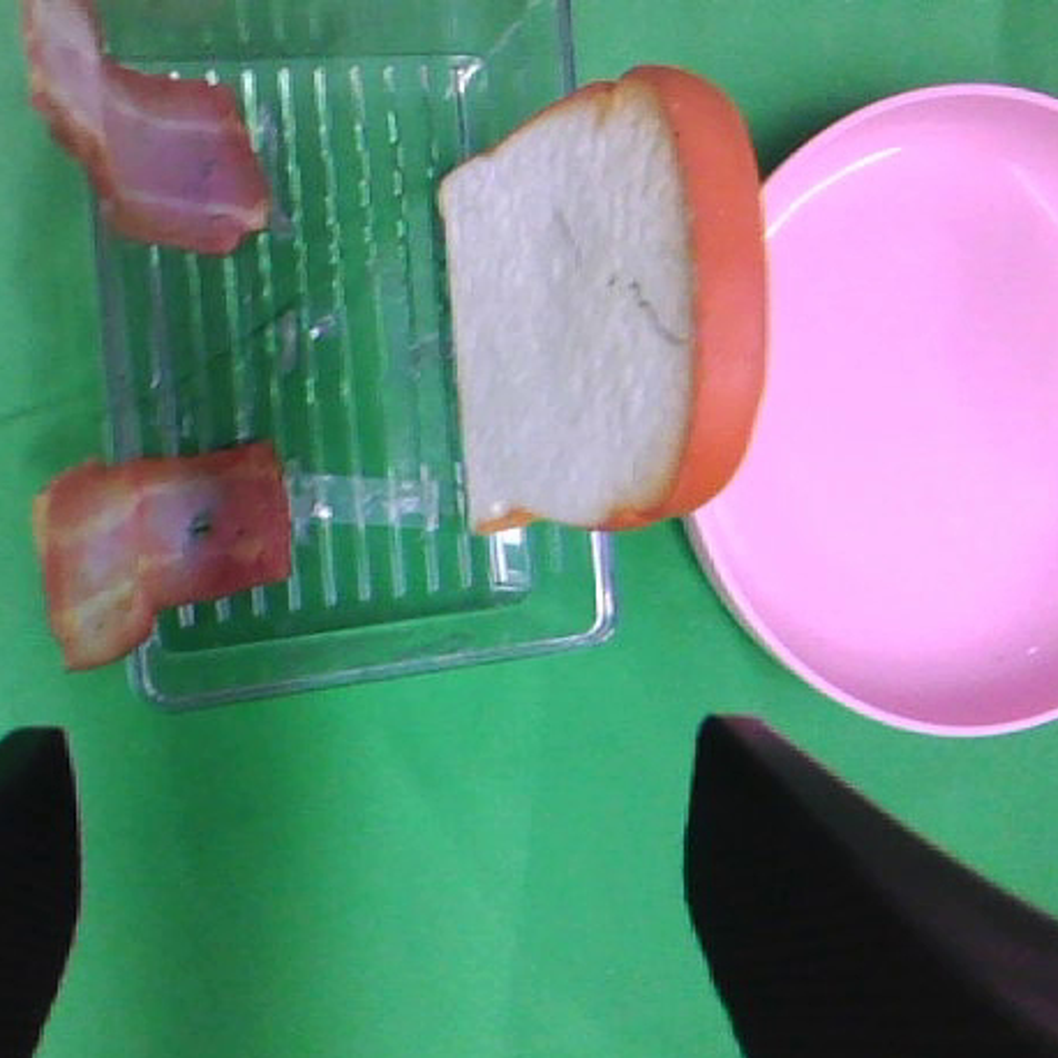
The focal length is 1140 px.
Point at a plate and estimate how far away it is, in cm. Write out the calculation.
Location: (915, 532)
Opposite edges: (905, 93), (905, 726)
Span in pixels = 726 - 93 = 633 px
Actual span ≈ 19.9 cm
Depth = focal length × actual span / span in pixels = 1140 × 19.9 / 633 = 35.8 cm
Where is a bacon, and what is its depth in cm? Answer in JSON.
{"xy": [165, 151], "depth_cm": 33.2}
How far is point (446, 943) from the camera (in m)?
0.36
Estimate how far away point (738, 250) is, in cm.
17.0
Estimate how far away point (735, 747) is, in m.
0.11
